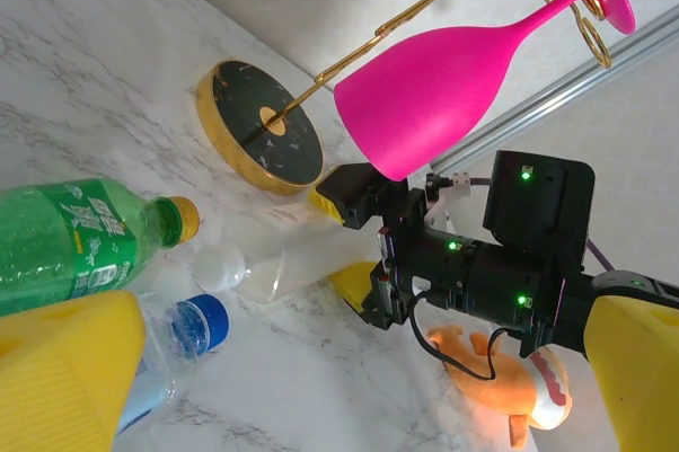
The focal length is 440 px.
> In photo terms, if a rope tied to the blue-capped bottle at pixel (x=184, y=328) is pulled leftwards, does the blue-capped bottle at pixel (x=184, y=328) move away from the centre or toward the centre?
away from the centre
> If the photo were rotated 180 degrees, would the green bottle at pixel (x=76, y=238) be to the left or right of the blue-capped bottle at pixel (x=184, y=328)?
right
> During a left-to-right gripper sweep in the camera's view, is the green bottle at pixel (x=76, y=238) reached after or before the gripper's present spot?
before
